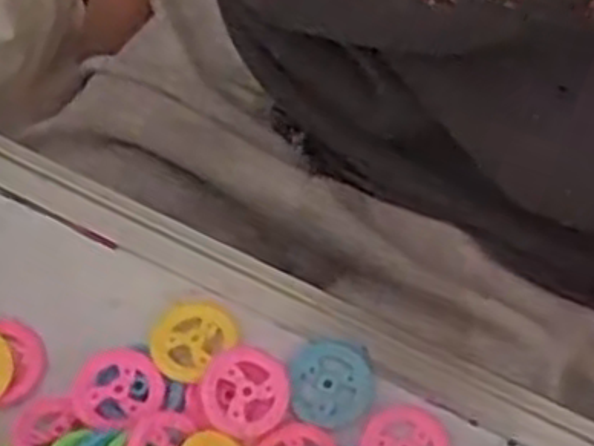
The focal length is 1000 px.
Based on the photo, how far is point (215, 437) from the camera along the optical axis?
1.063 ft

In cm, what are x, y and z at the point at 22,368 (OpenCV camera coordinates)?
(-9.3, 4.9, 34.3)

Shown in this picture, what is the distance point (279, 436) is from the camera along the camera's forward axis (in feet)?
1.08

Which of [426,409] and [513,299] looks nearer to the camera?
[426,409]

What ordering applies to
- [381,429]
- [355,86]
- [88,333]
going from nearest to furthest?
[381,429], [88,333], [355,86]

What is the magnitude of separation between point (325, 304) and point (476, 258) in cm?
7.3

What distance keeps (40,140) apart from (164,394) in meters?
0.21

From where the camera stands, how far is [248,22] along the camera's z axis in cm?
47.3

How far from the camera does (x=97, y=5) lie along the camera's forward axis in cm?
56.9

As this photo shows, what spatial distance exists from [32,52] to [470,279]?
0.888 feet

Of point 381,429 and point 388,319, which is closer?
point 381,429

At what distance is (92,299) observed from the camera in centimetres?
36.9

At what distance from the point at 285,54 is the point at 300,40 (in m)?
0.01

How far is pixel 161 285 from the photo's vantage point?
14.74 inches

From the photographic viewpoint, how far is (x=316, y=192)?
447 millimetres

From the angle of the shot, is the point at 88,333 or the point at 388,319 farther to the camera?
the point at 388,319

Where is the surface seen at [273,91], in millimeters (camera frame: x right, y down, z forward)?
(-12, -65, 493)

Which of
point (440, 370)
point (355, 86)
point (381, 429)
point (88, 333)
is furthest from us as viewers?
point (355, 86)

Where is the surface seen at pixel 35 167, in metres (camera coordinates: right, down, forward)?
(-0.106, -0.022, 0.414)

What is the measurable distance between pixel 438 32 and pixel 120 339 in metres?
0.17

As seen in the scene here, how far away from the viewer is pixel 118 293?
0.37 m

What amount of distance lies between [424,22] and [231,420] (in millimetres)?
168

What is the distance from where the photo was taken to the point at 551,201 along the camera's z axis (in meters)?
0.44
